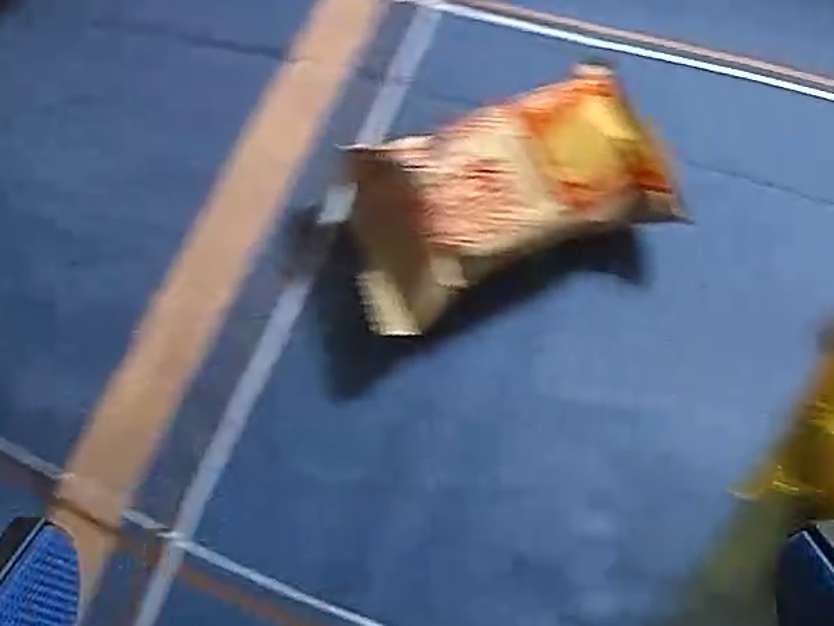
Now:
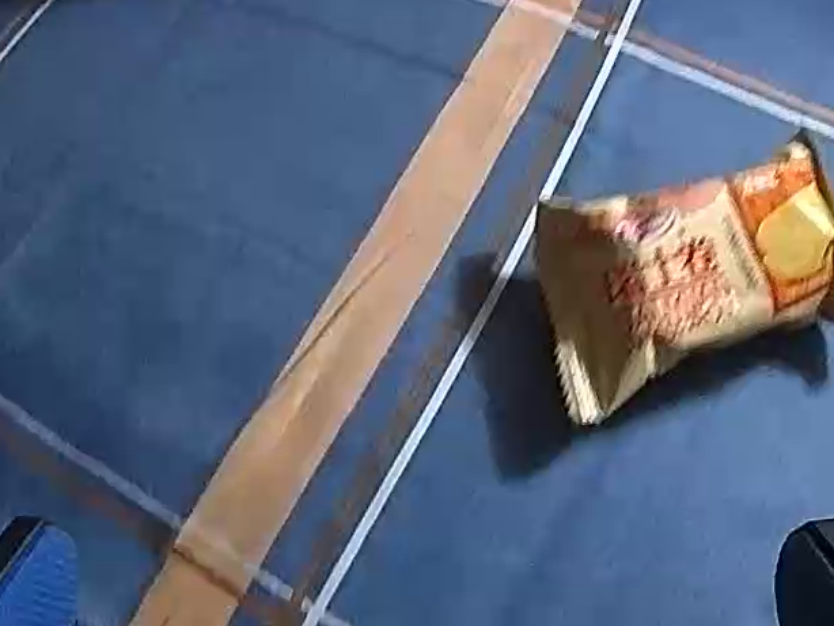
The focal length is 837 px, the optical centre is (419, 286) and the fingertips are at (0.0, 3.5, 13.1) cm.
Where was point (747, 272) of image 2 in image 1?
[537, 182]
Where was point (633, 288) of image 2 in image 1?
[424, 209]
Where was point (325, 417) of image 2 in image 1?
[174, 367]
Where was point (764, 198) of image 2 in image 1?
[547, 114]
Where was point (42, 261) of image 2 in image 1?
out of view
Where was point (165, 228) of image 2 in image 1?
[38, 226]
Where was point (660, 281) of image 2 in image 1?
[453, 201]
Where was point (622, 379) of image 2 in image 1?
[420, 292]
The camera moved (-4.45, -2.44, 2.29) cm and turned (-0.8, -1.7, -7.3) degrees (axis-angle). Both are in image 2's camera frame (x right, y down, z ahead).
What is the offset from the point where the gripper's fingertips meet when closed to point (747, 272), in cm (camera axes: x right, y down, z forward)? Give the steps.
Same point in image 1: (537, 182)
Lens distortion: too large to triangulate
Depth by eye ~ 21.4 cm
Right of the camera ~ 8.9 cm
Down from the camera ~ -0.4 cm
Offset = (right, down, depth) - fingertips = (8.9, -0.4, 21.4) - (0.0, 3.5, 13.1) = (8.9, -3.9, 8.3) cm
Is that point where the fingertips would close? no
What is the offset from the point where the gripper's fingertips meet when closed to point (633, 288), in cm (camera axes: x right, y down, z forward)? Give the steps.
Same point in image 1: (424, 209)
Lens distortion: small
Without the rotation = (424, 209) rotated by (0.8, 1.7, 7.3) degrees = (459, 200)
Disparity in x = 459 - 633 = -174 px
Pixels from centre = 459 - 419 = 40 px
Depth = (focal length * move right - pixels from centre * move ahead) / disparity = (837 * (-4.45) - 40 * 2.29) / (-174) = (-3724.65 - 91.6) / (-174) = -3816.25 / (-174) = 21.9 cm
Right of the camera = (x - centre x) * depth / focal length = (633 - 419) * 21.9 / 837 = 5.6 cm
Down from the camera = (y - centre y) * depth / focal length = (288 - 286) * 21.9 / 837 = 0.1 cm
Offset = (right, down, depth) - fingertips = (5.6, 0.1, 21.9) - (0.0, 3.5, 13.1) = (5.6, -3.4, 8.8) cm
Is that point where the fingertips would close? no
